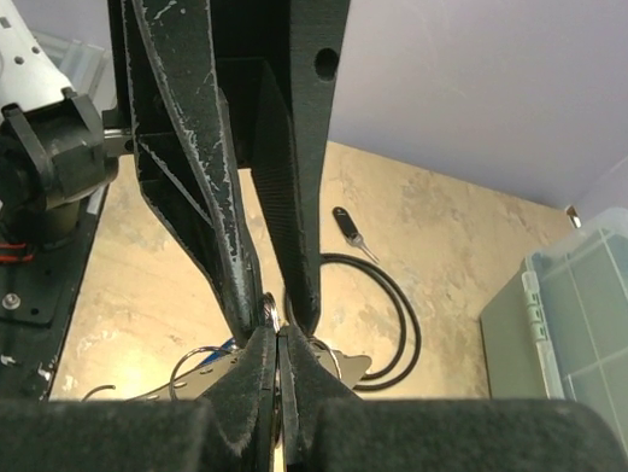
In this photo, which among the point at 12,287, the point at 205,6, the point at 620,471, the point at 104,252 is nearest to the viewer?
the point at 620,471

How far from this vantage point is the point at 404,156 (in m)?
0.813

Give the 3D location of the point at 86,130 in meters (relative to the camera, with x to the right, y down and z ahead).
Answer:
(-0.172, -0.079, 0.383)

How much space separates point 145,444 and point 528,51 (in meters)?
0.761

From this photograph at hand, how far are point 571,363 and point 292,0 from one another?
44.9cm

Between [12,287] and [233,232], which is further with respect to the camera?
[12,287]

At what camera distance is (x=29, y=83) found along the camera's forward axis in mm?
367

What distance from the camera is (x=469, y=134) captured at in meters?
0.787

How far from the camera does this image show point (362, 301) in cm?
59.2

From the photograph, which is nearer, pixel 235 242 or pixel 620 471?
pixel 620 471

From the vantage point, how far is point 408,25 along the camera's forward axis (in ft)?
2.129

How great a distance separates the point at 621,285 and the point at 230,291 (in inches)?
17.05

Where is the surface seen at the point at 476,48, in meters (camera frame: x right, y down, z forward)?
(0.209, -0.242, 0.681)

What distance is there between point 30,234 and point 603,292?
510 mm

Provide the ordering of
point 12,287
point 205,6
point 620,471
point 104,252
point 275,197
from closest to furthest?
point 620,471, point 205,6, point 275,197, point 12,287, point 104,252

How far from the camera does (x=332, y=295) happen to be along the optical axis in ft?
1.899

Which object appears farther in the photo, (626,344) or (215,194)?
(626,344)

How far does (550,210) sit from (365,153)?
0.341 m

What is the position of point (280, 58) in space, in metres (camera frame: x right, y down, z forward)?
(-0.010, -0.052, 0.153)

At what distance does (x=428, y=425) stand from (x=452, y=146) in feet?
2.659

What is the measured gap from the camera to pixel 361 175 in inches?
28.70

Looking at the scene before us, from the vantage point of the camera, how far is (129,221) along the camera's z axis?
52.8cm

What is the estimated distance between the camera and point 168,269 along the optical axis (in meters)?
0.514
